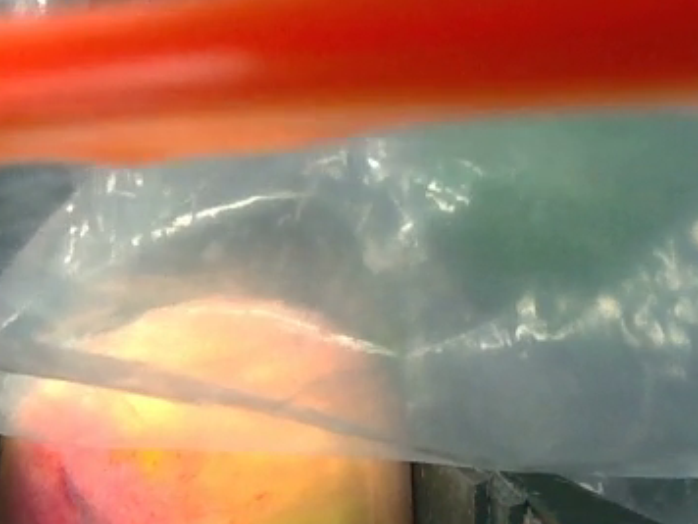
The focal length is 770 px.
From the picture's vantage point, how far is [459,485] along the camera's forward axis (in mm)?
112

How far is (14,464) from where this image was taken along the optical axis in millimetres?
120

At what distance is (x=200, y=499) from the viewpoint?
110 millimetres

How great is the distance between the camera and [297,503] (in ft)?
0.373

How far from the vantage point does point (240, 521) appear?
0.110 metres

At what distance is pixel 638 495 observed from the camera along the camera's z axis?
19.4cm

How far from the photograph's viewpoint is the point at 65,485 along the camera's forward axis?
0.113 m
